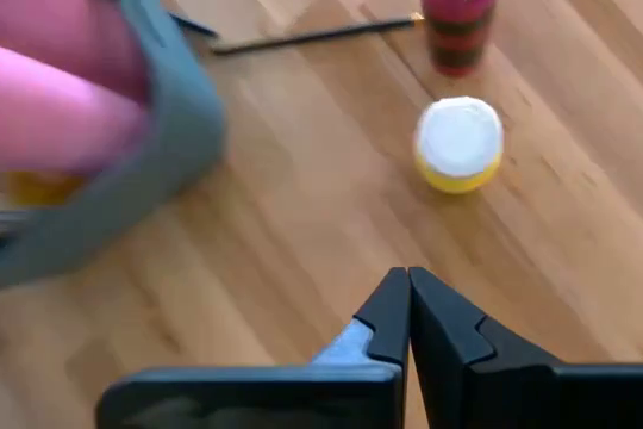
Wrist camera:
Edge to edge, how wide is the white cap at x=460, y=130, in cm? That'd be about 2.7 cm.
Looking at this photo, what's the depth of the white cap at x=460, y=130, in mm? Roughly 124 mm from the viewpoint.
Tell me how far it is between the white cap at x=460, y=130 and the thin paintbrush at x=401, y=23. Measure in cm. 13.5 cm or so.
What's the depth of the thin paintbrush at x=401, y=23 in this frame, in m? The thin paintbrush at x=401, y=23 sits about 0.227 m away.
